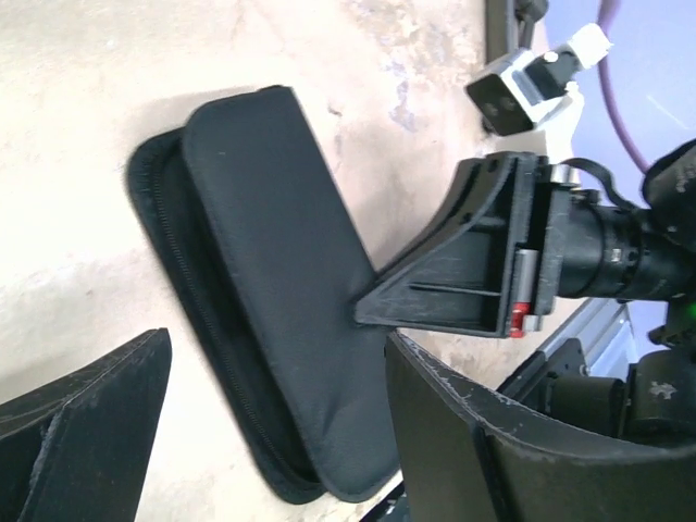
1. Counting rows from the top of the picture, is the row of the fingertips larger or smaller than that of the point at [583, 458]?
Smaller
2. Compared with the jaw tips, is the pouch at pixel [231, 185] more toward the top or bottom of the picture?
Top
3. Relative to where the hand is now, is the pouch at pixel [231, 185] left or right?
Left
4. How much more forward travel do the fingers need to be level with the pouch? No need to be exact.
~10 centimeters
